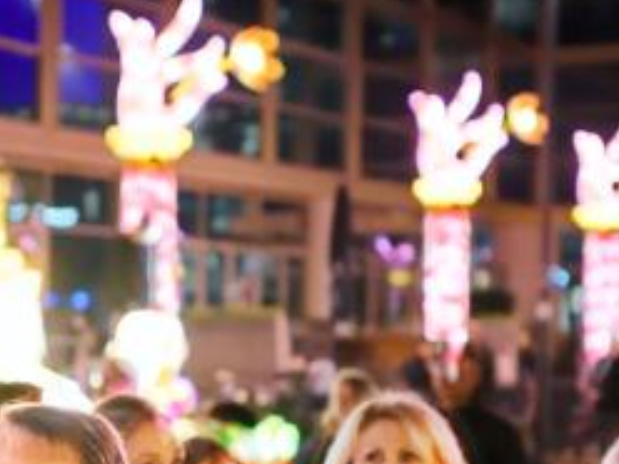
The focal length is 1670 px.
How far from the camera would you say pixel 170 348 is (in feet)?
35.4

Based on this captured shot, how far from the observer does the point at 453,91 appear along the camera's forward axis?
150ft

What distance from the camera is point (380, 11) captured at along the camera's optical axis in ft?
137

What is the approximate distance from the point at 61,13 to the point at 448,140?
10.9 meters

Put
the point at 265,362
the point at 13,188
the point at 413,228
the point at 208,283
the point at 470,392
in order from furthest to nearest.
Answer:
the point at 413,228 → the point at 208,283 → the point at 13,188 → the point at 265,362 → the point at 470,392

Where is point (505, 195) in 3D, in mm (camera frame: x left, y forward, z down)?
(-5616, 48686, -1017)

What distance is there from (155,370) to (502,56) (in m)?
38.0

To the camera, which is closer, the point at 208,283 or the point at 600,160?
the point at 600,160

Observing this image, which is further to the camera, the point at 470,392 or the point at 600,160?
the point at 600,160

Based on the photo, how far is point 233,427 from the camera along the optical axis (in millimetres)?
7576

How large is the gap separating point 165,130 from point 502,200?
32.8 metres

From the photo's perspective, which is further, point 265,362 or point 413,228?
point 413,228

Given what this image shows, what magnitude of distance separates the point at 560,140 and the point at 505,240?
355cm

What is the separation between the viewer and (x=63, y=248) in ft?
104

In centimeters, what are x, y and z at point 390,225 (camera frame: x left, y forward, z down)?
(-208, 4353, -15)

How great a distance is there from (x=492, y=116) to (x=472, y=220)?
25503mm

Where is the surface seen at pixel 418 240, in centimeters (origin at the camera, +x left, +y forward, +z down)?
(-287, 4478, 25)

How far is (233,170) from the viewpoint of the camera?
36.4 meters

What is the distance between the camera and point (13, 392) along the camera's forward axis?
475 centimetres

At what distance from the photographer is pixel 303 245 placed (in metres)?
39.4

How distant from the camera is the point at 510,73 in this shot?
1924 inches

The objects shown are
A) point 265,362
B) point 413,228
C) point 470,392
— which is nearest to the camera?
point 470,392

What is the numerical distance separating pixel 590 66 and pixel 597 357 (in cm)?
2596
